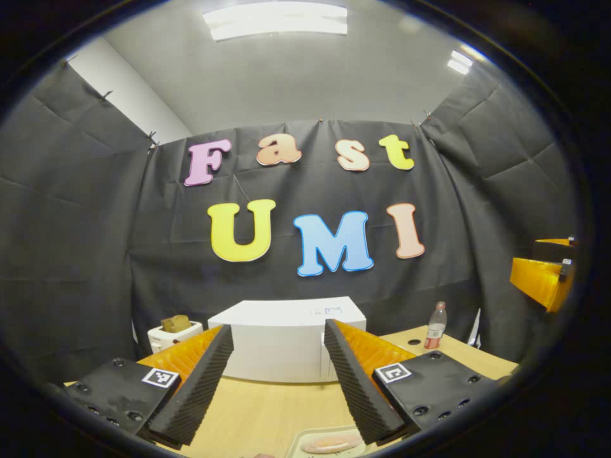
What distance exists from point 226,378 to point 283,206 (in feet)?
2.930

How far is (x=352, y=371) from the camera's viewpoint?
0.252 feet

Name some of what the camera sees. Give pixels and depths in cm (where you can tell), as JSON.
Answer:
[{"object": "food", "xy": [329, 442]}, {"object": "toaster", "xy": [172, 332], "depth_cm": 52.3}, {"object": "microwave oven", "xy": [283, 340], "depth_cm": 46.2}, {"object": "tray", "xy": [305, 436]}, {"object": "drink bottle", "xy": [436, 326]}]

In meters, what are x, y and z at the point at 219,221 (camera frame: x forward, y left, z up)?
(0.960, 0.433, 0.044)

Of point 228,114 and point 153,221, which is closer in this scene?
point 153,221

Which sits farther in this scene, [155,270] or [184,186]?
[184,186]

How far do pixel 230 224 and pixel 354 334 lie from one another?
940 mm

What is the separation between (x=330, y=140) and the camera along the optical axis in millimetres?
1151

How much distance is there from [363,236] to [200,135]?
1330 mm

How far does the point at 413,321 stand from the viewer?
83.8 centimetres

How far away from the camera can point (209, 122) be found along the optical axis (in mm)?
2503

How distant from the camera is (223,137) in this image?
1.182 m

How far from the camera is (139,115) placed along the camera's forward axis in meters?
1.358

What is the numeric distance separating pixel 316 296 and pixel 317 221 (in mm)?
400

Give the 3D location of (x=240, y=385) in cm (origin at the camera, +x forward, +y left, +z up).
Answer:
(43.3, 17.5, -56.4)

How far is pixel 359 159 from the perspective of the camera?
110.8cm

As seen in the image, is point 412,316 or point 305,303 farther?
point 412,316

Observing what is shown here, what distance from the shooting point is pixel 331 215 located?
100.0 centimetres
